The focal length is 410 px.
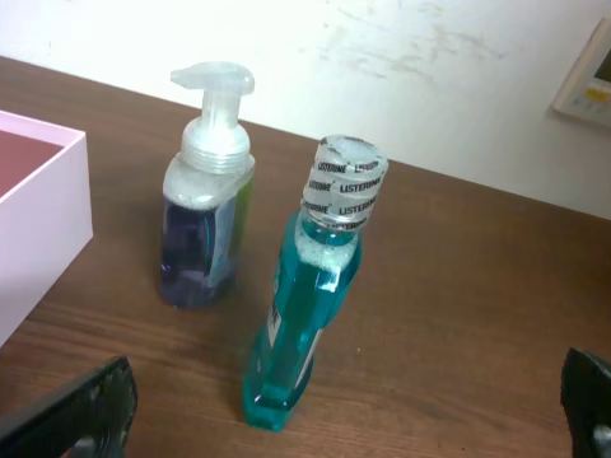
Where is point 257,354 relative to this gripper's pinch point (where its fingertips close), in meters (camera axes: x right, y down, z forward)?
(-0.034, 0.039, 0.149)

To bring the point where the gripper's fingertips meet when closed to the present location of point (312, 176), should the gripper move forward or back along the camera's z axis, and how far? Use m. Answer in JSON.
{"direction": "forward", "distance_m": 0.087}

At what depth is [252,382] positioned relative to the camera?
0.816 feet

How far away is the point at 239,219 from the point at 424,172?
40.3 centimetres

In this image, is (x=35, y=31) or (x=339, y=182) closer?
(x=339, y=182)

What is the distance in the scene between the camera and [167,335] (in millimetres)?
290

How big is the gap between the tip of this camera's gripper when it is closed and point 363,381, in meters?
0.217

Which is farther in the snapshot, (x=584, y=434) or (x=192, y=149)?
(x=192, y=149)

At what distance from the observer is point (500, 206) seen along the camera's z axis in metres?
0.596

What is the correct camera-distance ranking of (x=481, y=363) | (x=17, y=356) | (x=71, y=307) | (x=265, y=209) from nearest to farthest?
1. (x=17, y=356)
2. (x=71, y=307)
3. (x=481, y=363)
4. (x=265, y=209)

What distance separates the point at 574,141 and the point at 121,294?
63.5 centimetres

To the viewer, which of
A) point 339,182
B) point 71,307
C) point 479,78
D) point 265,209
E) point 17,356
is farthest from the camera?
point 479,78

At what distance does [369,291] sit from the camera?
37.6 centimetres

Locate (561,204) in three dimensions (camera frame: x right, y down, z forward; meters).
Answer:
(0.425, -0.041, 0.654)

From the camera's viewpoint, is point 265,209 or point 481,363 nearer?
point 481,363

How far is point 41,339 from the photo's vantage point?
26.7 cm

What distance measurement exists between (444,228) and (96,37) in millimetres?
514

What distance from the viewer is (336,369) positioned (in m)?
0.298

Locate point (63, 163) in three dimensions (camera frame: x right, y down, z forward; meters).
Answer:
(-0.155, -0.042, 0.274)

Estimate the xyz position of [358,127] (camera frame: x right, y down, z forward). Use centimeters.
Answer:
(7.8, -14.8, 60.1)

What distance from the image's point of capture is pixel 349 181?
17.0cm

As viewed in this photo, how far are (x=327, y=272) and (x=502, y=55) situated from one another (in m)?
0.498

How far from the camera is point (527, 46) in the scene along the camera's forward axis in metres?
0.524

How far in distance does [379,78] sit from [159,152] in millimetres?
303

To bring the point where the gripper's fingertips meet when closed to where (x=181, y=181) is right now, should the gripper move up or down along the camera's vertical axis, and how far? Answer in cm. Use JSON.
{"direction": "up", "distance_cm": 6.4}

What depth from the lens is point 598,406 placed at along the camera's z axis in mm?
75

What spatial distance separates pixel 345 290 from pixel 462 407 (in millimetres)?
174
